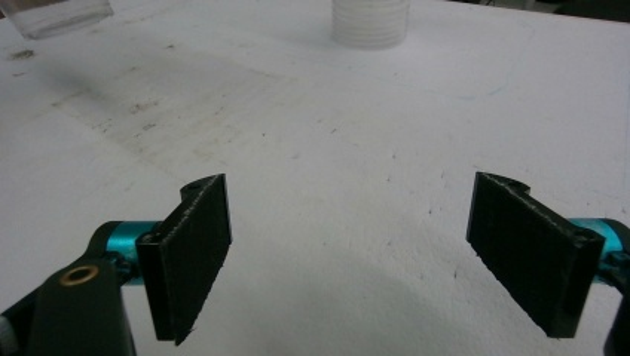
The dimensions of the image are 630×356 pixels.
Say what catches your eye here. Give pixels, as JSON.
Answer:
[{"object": "clear cup", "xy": [57, 17]}]

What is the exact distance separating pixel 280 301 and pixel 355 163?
3.37 inches

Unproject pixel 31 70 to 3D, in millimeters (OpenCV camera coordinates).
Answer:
(-267, -101, 302)

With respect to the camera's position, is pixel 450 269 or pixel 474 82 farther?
pixel 474 82

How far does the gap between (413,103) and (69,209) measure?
8.46 inches

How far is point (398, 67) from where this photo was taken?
0.259 metres

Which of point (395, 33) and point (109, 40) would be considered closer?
point (395, 33)

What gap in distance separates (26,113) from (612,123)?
0.400 meters

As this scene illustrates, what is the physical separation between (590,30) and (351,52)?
0.706 ft

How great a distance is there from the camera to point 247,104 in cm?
23.3

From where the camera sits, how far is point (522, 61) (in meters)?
0.253

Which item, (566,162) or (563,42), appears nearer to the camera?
(566,162)

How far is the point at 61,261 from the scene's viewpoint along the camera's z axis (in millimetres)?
145

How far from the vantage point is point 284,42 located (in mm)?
313

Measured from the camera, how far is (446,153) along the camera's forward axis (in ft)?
0.592

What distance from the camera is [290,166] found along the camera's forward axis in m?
0.181

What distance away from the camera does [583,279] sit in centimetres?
6.4

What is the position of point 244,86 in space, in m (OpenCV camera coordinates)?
(-0.055, -0.071, 0.253)
